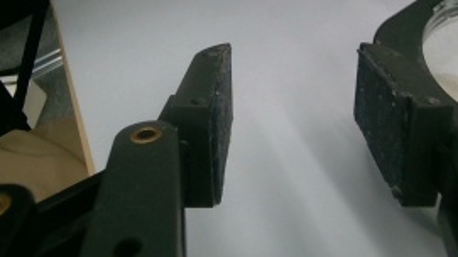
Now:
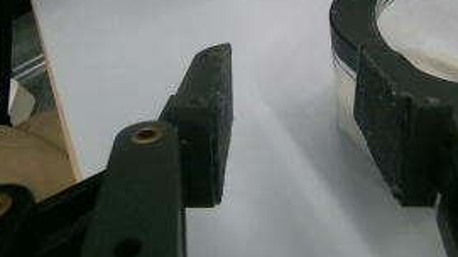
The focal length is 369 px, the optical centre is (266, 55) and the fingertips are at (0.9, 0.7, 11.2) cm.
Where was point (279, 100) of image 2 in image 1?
[305, 120]
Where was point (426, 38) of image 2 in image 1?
out of view
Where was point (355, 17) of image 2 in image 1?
[399, 43]
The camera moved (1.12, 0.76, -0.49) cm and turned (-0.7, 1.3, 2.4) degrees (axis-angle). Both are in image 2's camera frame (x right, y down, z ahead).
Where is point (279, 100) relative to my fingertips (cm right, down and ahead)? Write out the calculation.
Same point in image 1: (305, 120)
Lens distortion: small
Corrected for the turn = (305, 120) rotated by (0.7, -1.3, -2.4) degrees = (299, 114)
Parallax in x = 299 - 279 = 20 px
Pixels from centre = 299 - 266 = 33 px
Depth = (focal length × move right - pixels from centre × move ahead) / parallax = (369 × 1.12 - 33 × (-0.49)) / 20 = (413.28 - (-16.17)) / 20 = 429.45 / 20 = 21.5 cm
Right of the camera = (x - centre x) × depth / focal length = (279 - 266) × 21.5 / 369 = 0.8 cm
Down from the camera = (y - centre y) × depth / focal length = (100 - 55) × 21.5 / 369 = 2.6 cm
From the fingertips = (right, down, depth) - fingertips = (0.8, 2.6, 21.5) - (0.9, 0.7, 11.2) = (-0.1, 1.9, 10.3) cm
Between the fingers? no
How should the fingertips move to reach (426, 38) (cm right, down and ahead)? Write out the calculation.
Same point in image 1: out of view, so can't triangulate
Estimated depth ≈ 20.7 cm
Right of the camera = (x - centre x) × depth / focal length = (426 - 266) × 20.7 / 369 = 9.0 cm
Down from the camera = (y - centre y) × depth / focal length = (38 - 55) × 20.7 / 369 = -1.0 cm
From the fingertips = (right, down, depth) - fingertips = (9.0, -1.0, 20.7) - (0.9, 0.7, 11.2) = (8.1, -1.7, 9.5) cm
Between the fingers? no
